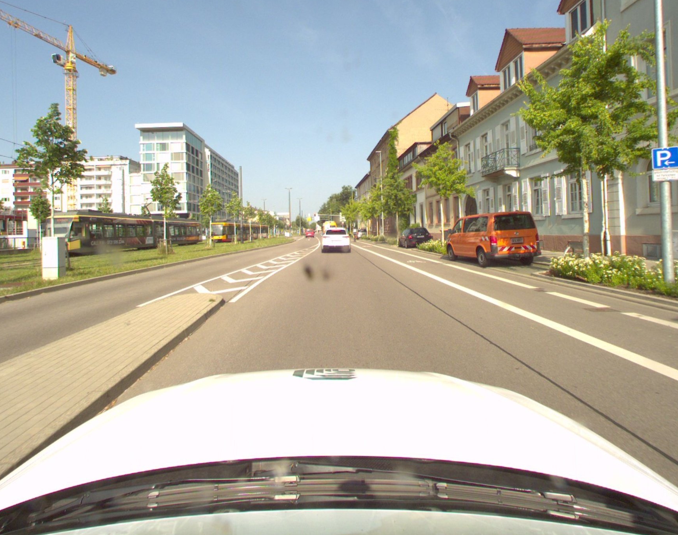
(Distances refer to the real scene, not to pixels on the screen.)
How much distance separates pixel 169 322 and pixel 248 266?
436 inches

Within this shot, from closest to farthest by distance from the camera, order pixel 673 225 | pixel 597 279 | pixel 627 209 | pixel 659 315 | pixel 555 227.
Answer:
pixel 659 315, pixel 597 279, pixel 673 225, pixel 627 209, pixel 555 227

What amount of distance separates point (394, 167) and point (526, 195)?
1272 inches

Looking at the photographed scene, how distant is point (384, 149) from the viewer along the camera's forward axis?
2279 inches

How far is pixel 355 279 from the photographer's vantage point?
12132mm

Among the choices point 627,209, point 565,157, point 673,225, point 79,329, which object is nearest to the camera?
point 79,329

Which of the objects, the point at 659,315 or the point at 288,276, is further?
the point at 288,276

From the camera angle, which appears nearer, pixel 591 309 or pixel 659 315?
pixel 659 315

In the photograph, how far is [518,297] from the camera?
342 inches

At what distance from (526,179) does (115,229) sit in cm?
3098

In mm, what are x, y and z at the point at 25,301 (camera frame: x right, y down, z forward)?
(-7037, 746, 8262)

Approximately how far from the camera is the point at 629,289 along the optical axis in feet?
28.8

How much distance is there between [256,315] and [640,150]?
37.0 ft

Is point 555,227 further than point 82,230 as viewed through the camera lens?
No

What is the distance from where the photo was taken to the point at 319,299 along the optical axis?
8465mm

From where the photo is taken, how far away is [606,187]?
1467cm

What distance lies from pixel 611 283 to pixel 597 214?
25.3 ft

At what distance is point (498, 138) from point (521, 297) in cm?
1699

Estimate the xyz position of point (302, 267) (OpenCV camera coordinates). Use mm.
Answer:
(-1628, -41, 16260)

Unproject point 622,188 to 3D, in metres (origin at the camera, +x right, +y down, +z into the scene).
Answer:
(10.19, -2.86, 14.13)

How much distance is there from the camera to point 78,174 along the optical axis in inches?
517

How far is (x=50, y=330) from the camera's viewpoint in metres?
5.91

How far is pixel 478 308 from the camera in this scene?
7.52m
